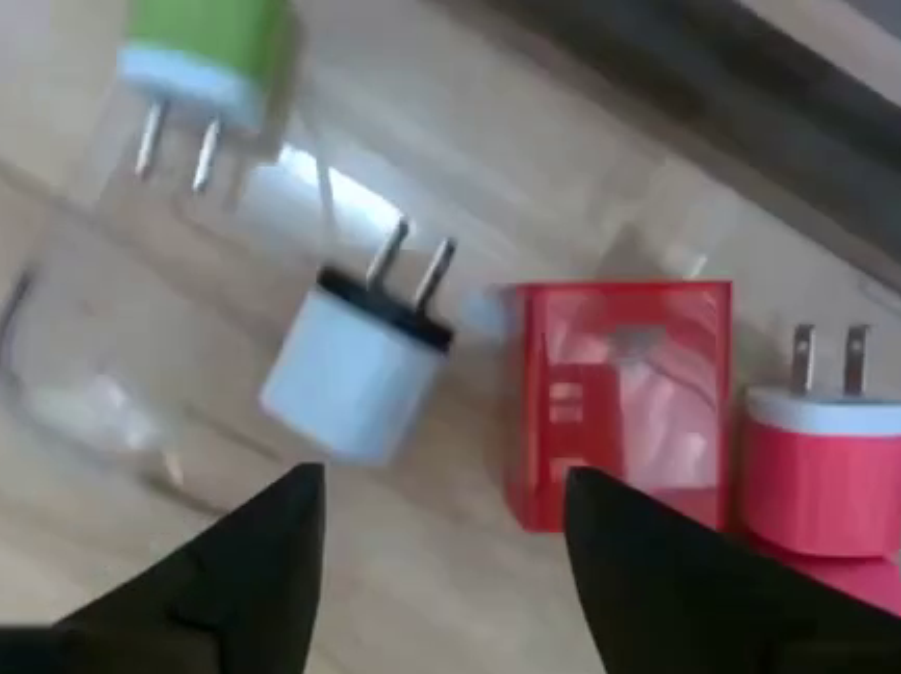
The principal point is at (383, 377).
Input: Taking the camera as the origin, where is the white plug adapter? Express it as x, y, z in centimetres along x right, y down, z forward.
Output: (-0.4, -0.3, 13.7)
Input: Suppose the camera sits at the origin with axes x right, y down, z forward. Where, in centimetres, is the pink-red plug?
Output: (9.8, 1.5, 14.1)
